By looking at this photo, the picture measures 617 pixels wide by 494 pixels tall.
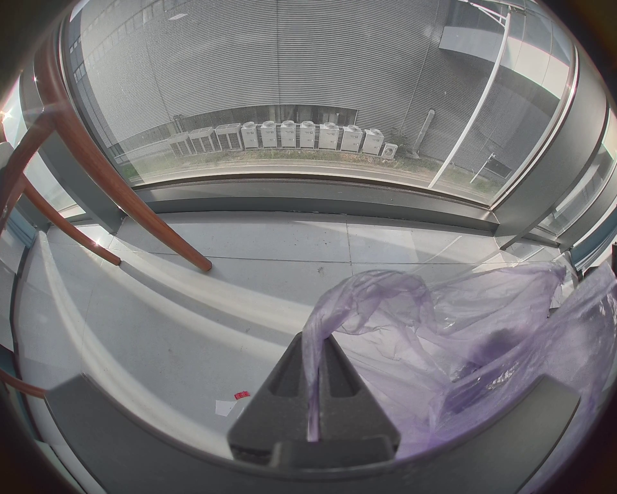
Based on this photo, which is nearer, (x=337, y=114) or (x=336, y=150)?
(x=337, y=114)

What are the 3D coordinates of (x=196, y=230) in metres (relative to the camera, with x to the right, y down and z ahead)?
(-0.298, -0.044, 0.393)

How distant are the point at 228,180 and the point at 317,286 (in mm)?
355

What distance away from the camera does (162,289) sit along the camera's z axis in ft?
1.017

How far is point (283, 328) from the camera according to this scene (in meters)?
0.296

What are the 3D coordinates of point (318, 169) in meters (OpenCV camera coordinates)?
(0.028, -0.198, 0.403)

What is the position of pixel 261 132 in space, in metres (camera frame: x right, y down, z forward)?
(-0.103, -0.252, 0.316)

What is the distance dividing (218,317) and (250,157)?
37.3 centimetres

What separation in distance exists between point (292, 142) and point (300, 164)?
6.2cm

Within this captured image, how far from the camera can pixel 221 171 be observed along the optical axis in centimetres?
40.2

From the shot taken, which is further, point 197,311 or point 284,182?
point 284,182

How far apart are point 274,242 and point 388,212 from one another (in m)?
0.308

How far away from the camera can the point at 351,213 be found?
429mm

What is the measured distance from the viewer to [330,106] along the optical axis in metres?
0.269

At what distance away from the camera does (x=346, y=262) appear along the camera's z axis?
37.2 cm

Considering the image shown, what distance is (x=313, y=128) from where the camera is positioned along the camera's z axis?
310 millimetres

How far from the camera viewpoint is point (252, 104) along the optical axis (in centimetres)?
26.0

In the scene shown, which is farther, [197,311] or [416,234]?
[416,234]

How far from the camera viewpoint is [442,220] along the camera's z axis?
0.428 m

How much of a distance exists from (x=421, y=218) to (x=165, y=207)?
2.496ft

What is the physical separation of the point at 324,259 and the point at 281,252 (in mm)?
98
